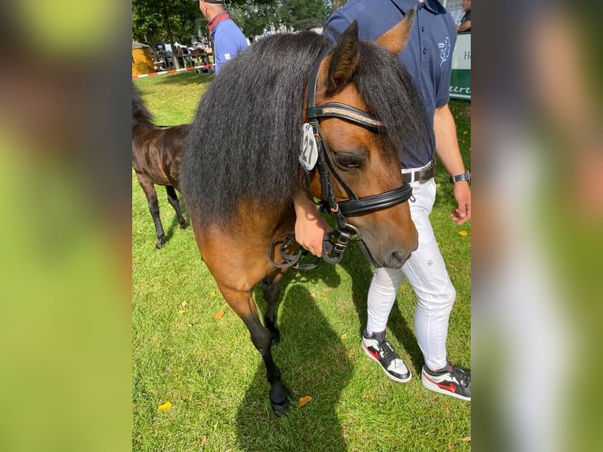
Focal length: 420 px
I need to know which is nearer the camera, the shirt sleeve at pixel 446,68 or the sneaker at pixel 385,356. the shirt sleeve
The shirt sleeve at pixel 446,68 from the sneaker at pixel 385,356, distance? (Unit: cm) 92.1 centimeters
